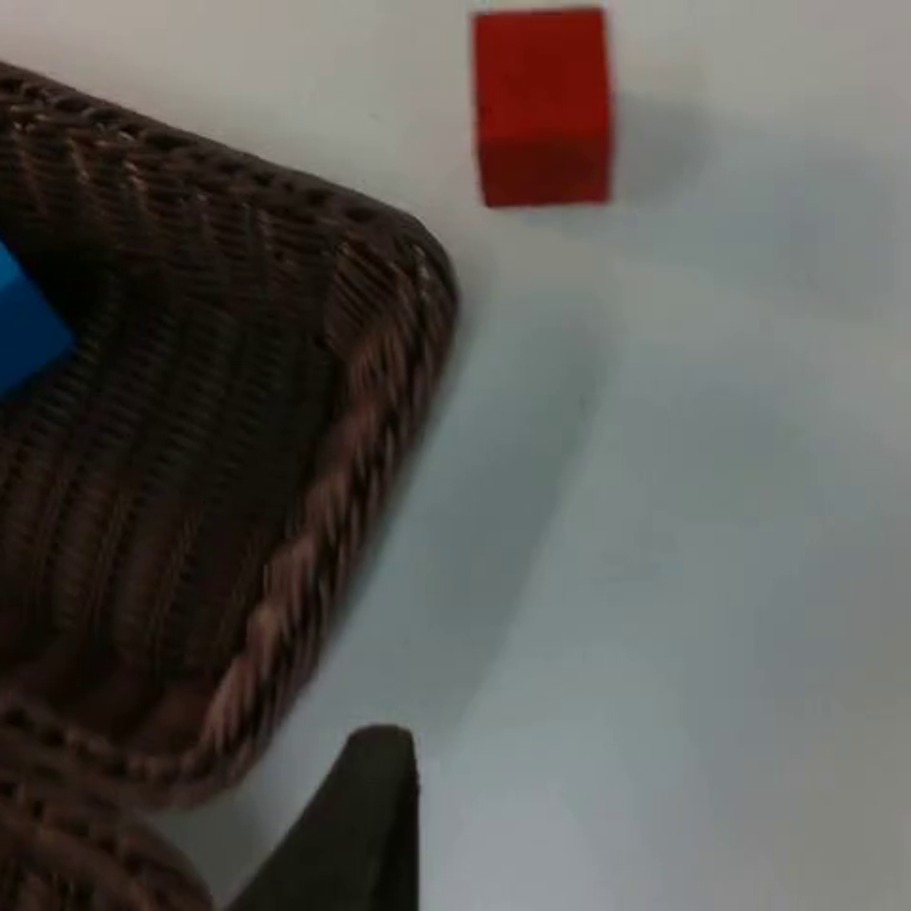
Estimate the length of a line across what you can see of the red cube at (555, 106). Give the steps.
Physical size ≈ 4.7 cm
Edge pixels: (474, 109), (611, 104)
Size in the image = √((611 - 474)² + (109 - 104)²) = 137 px
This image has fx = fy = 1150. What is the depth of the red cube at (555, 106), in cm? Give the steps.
Distance = focal length · physical size / size in the image = 1150 · 4.7 / 137 = 39.5 cm
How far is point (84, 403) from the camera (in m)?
0.416
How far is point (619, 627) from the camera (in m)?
0.397
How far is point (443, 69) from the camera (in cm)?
46.1
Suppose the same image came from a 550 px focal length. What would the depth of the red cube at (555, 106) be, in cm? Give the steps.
Distance = focal length · physical size / size in the image = 550 · 4.7 / 137 = 18.9 cm
